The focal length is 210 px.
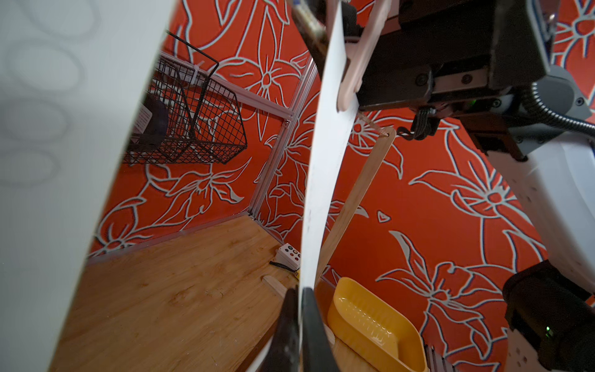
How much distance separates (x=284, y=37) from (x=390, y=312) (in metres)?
0.79

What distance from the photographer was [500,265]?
21.54 inches

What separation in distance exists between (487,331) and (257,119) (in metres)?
0.86

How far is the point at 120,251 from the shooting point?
1.537 ft

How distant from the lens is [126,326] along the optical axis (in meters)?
0.35

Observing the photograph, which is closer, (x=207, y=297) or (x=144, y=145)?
(x=144, y=145)

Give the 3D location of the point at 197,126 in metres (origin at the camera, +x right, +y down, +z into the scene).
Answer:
(-0.240, -0.116, 0.484)

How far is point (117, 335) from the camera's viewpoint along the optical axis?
0.33m

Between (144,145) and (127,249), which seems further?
(127,249)

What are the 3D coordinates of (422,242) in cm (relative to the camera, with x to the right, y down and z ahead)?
(36.4, 17.5, 62.4)

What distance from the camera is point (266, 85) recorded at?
23.81 inches

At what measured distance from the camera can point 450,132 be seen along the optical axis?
0.57 meters

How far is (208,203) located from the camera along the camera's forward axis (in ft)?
2.15

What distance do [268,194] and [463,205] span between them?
2.119 feet

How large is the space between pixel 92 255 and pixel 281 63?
62.7 cm

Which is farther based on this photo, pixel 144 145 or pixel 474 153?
pixel 474 153

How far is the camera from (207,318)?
0.42 m

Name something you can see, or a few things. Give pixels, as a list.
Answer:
- pink clothespeg [357, 70]
- string [372, 122]
